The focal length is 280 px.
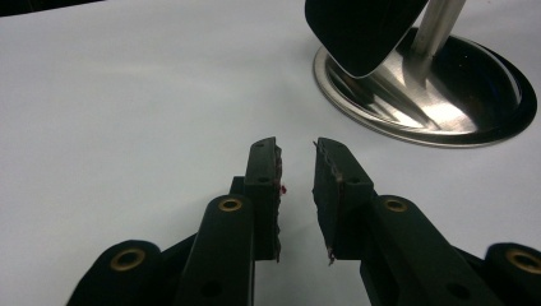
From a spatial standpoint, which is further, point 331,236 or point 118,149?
point 118,149

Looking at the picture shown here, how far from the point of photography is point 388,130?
0.510 ft

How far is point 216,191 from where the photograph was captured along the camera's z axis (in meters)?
0.133

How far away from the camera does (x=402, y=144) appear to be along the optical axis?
0.499ft

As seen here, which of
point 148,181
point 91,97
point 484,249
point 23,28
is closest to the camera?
point 484,249

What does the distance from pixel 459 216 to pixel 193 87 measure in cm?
17.0

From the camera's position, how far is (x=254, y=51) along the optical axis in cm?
22.0

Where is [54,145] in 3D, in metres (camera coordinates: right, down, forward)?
(-0.121, -0.004, 0.154)

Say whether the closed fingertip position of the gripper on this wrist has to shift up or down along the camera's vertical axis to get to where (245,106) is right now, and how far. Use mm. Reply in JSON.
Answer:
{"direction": "up", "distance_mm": 36}

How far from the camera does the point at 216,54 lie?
21.9cm

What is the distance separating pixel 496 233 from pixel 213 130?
0.474 ft

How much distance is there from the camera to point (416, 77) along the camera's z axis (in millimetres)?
181

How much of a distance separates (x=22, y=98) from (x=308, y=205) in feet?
0.655

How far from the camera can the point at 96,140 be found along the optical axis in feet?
0.513

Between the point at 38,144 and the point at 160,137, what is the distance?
68 millimetres

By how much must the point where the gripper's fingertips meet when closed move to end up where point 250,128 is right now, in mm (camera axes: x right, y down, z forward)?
(-22, -21, 50)

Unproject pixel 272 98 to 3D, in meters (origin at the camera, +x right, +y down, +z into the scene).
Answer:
(0.002, -0.035, 0.180)

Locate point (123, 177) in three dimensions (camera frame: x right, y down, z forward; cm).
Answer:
(-7.4, 1.3, 13.9)

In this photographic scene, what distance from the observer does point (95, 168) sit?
0.468ft

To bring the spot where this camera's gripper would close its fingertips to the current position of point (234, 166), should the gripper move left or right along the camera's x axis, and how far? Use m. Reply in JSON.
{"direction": "left", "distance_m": 0.029}

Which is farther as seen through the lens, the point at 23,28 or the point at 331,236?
the point at 23,28

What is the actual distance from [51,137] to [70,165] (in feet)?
0.098

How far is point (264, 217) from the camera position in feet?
0.236

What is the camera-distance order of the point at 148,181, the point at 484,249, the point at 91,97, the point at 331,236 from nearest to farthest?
the point at 331,236 < the point at 484,249 < the point at 148,181 < the point at 91,97

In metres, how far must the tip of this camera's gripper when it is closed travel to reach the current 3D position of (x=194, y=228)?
0.051

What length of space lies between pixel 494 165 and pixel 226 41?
8.03 inches
